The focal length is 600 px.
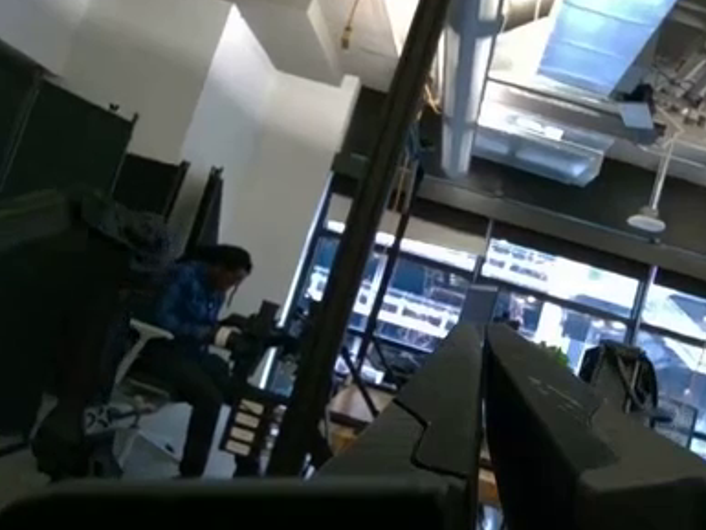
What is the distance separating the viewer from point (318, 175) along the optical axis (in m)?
4.782

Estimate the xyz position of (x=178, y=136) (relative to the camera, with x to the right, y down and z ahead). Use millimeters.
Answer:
(-1095, -823, 3996)

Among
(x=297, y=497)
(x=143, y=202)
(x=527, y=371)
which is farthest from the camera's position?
(x=143, y=202)

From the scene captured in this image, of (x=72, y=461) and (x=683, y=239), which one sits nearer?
(x=72, y=461)

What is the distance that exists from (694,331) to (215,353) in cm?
349.2

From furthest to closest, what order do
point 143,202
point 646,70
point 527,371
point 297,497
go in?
point 143,202 > point 646,70 > point 527,371 > point 297,497

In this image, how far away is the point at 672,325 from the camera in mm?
4333

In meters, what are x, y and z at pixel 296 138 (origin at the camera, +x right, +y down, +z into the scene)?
(-0.436, -1.009, 4.863)

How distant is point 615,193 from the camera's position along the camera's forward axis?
178.96 inches

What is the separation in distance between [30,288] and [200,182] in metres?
1.397

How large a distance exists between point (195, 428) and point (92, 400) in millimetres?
2382

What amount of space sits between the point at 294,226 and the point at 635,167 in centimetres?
275.5

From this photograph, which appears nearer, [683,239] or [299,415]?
[299,415]

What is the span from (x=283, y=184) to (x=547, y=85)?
2227 mm

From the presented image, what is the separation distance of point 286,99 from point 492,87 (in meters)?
1.957

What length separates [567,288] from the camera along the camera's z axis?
14.848ft

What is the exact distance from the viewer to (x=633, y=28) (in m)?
2.302

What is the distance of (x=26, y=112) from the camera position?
280.6 cm

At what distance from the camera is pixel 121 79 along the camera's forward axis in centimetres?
409.7

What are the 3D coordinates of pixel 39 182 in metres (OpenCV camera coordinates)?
(-1.406, -0.376, 2.915)

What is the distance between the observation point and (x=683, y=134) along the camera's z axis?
3.472 metres

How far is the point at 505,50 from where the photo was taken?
3.237 metres

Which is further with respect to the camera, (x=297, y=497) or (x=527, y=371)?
(x=527, y=371)
